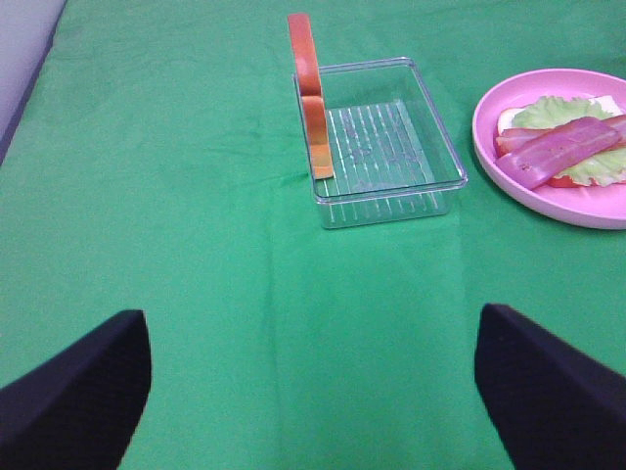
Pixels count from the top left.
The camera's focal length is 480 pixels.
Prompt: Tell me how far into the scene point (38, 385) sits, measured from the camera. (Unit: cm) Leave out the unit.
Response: 8.3

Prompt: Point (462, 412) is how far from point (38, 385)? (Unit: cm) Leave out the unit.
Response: 31.8

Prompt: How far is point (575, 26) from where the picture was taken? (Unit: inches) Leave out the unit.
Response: 25.0

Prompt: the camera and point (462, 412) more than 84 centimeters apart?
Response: Nope.

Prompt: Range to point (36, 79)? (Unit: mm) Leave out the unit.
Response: 623

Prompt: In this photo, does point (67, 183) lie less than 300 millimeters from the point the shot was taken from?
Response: Nope.

